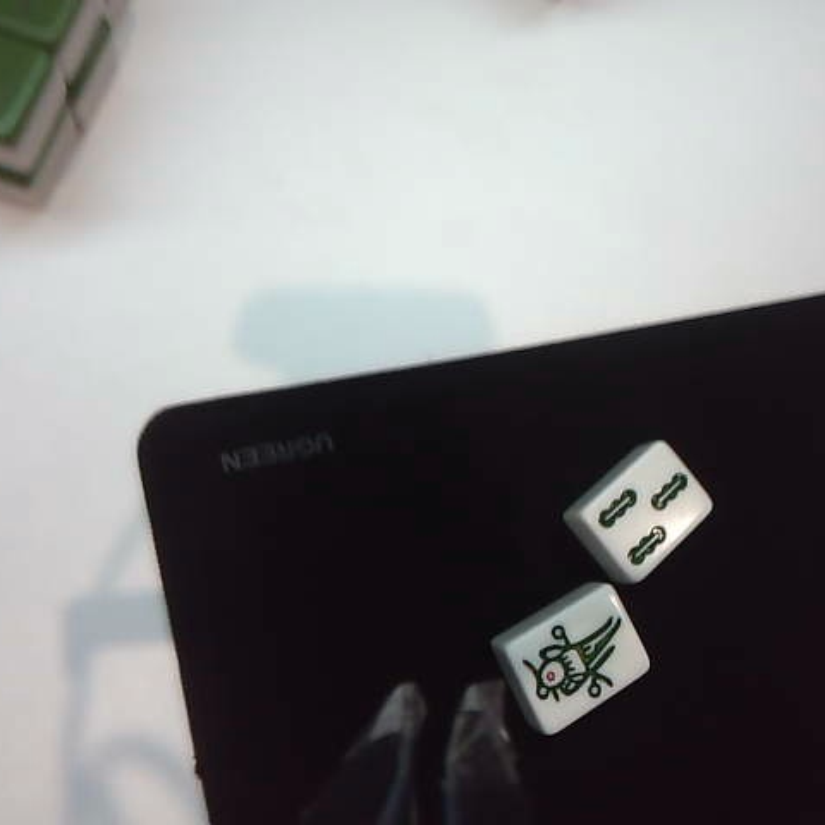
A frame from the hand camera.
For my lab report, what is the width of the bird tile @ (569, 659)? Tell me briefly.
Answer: Width-wise, the bird tile @ (569, 659) comes in at 4.5 cm.
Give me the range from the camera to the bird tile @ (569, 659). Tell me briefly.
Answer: From where the picture was taken, the bird tile @ (569, 659) is about 25.5 cm away.
